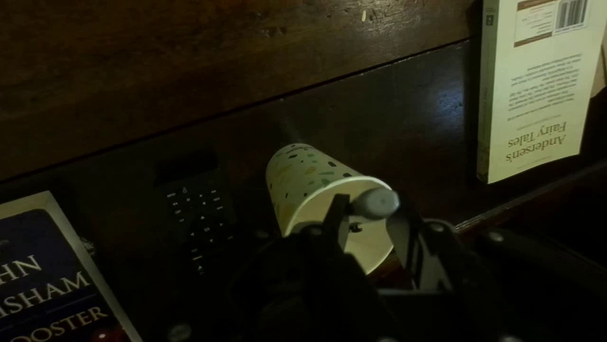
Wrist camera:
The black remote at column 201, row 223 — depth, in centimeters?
29 centimeters
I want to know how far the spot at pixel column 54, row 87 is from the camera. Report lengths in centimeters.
25 centimeters
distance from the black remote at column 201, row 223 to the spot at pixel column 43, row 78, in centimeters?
15 centimeters
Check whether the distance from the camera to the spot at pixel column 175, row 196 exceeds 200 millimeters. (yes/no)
yes
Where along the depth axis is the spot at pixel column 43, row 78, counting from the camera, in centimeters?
24 centimeters
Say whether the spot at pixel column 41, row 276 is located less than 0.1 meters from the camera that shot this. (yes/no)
no
